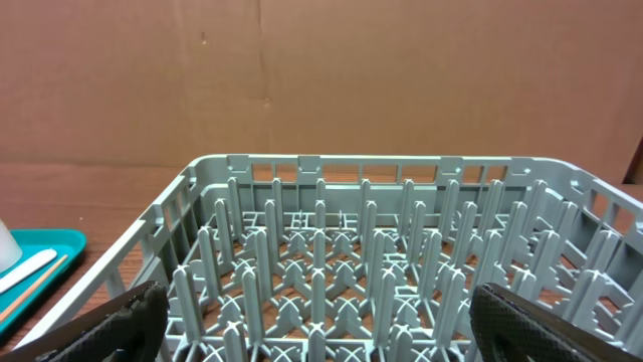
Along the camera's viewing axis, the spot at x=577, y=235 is 36.6cm out.
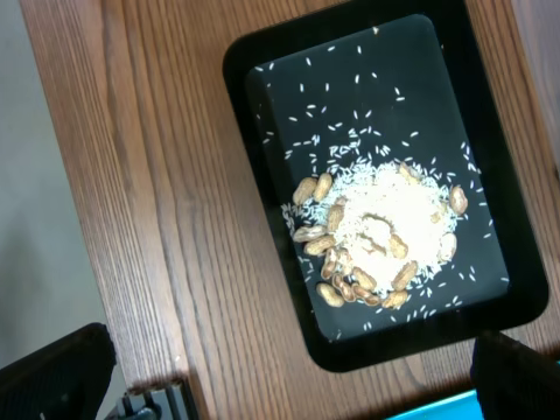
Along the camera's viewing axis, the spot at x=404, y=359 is 32.3cm out.
